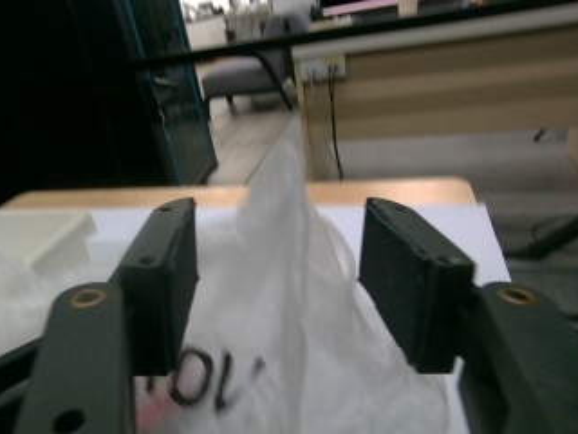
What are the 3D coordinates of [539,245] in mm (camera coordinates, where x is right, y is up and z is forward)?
(802, -90, 1324)

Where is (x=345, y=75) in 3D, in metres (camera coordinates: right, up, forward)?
(0.208, 0.526, 1.476)

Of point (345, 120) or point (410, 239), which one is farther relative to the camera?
point (345, 120)

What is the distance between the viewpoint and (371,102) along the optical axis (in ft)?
4.946

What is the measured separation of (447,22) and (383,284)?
121.4 centimetres

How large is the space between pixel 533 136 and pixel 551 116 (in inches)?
33.69

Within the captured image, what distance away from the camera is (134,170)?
5.334 ft

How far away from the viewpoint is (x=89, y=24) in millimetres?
1370

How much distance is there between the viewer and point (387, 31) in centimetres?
114.0

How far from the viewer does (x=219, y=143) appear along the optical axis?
9.543 ft

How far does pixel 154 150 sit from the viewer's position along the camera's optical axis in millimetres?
1626

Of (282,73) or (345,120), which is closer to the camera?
(345,120)

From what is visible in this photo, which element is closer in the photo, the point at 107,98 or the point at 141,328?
the point at 141,328

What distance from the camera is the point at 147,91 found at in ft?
4.964

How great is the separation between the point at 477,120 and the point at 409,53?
1.149 feet

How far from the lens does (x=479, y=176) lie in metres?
1.895

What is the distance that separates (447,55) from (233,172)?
4.435 feet
